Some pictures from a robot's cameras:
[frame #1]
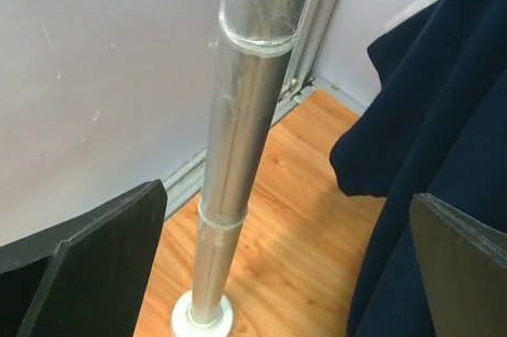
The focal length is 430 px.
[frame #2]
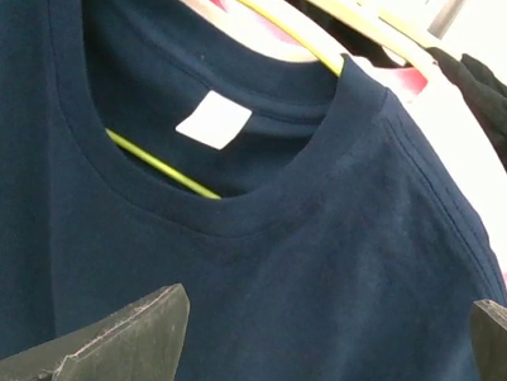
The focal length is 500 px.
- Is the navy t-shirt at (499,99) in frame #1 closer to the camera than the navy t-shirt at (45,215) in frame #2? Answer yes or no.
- Yes.
